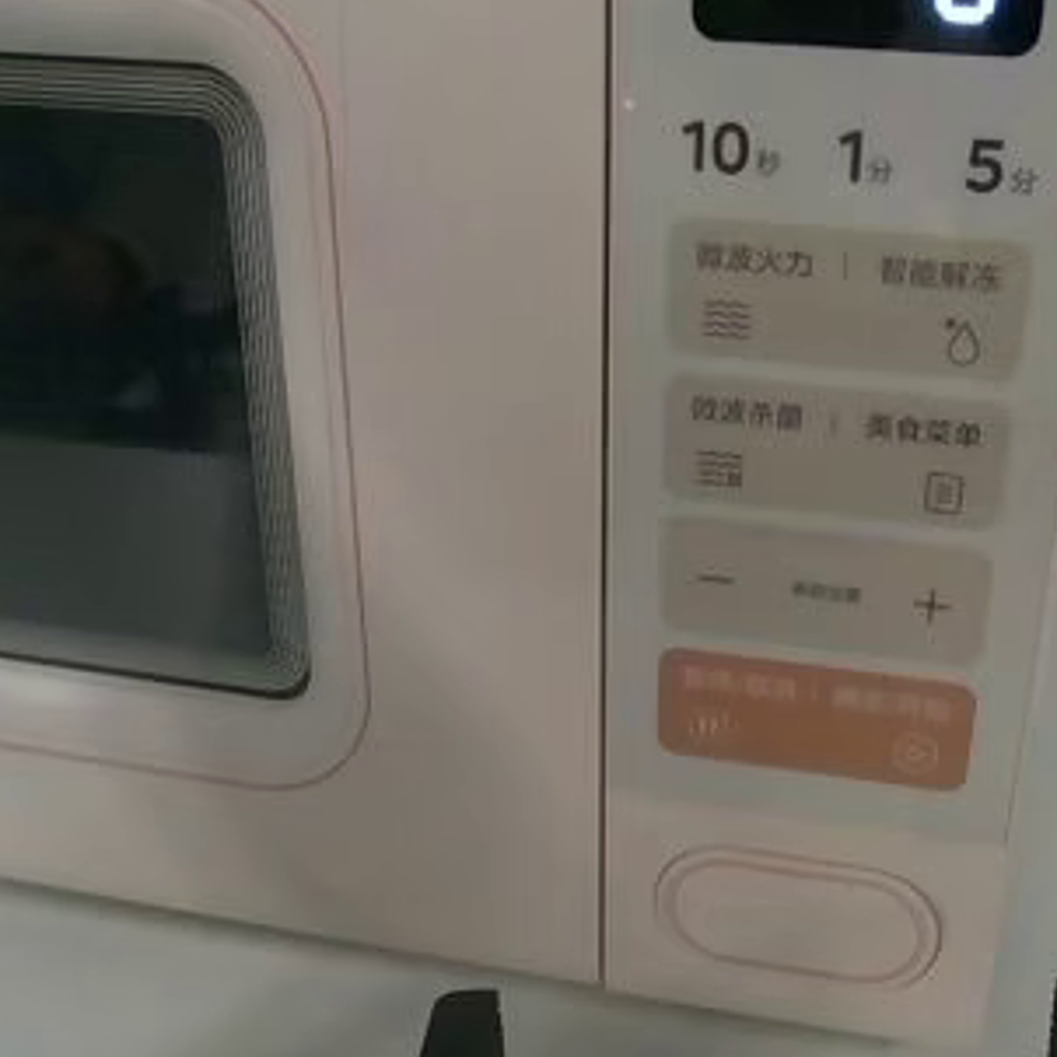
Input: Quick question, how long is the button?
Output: 5.8cm
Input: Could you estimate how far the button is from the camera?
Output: 27.9cm
